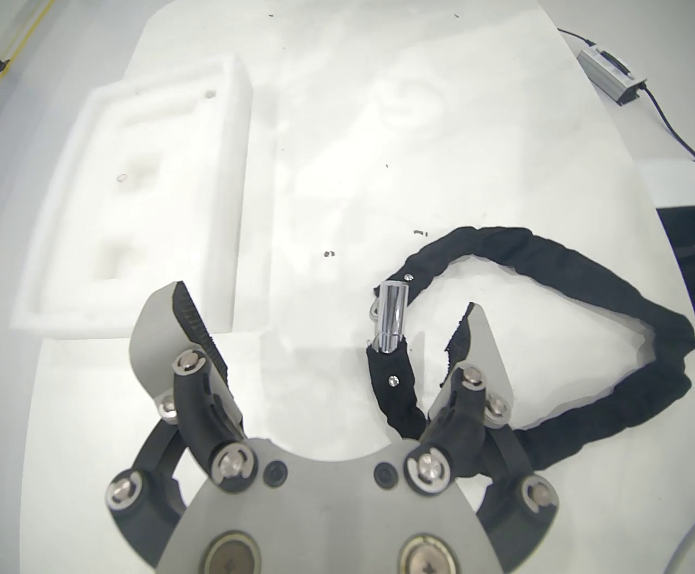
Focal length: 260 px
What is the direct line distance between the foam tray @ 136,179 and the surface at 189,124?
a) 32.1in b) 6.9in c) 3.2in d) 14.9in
c
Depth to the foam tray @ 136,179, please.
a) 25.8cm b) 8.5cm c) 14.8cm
a
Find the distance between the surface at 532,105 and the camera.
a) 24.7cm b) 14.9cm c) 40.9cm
a
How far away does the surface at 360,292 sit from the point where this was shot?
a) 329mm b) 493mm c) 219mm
c
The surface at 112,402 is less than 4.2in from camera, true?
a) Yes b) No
b
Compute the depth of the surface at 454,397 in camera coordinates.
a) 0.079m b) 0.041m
a
